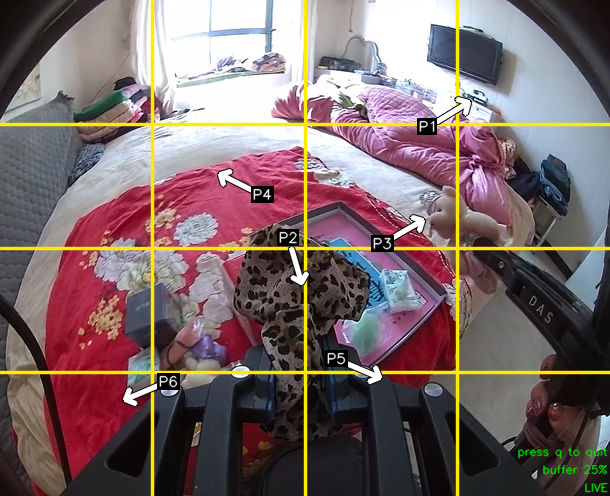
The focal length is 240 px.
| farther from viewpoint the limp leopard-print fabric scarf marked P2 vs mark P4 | mark P4 |
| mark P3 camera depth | 0.54 m |
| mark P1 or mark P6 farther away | mark P1 |
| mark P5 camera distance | 0.07 m |
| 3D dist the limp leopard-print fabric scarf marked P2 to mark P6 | 0.36 m |
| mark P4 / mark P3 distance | 0.59 m |
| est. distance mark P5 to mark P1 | 2.24 m |
